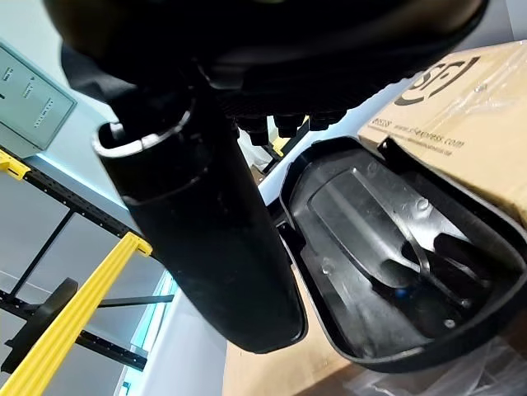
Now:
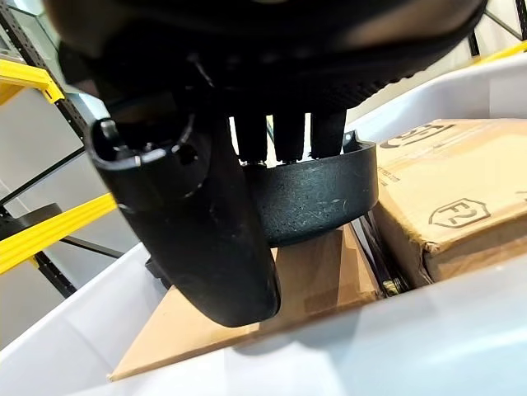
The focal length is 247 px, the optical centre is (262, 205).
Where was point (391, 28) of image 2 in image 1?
on the gripper
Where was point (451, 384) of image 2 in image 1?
out of view
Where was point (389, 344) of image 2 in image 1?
out of view
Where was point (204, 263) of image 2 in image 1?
on the gripper
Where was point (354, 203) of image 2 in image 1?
moved
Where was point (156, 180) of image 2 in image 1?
on the gripper
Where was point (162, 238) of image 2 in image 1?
on the gripper
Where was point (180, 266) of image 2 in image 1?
on the gripper
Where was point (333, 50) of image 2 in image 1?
on the gripper
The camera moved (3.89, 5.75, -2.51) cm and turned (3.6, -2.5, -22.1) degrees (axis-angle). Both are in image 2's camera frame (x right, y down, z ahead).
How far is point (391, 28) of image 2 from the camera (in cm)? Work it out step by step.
Match in image 1: it moves with the camera, so can't triangulate
Estimated depth: about 4.5 cm
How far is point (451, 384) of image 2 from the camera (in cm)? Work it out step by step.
Match in image 1: out of view, so can't triangulate
Estimated depth: about 6.5 cm
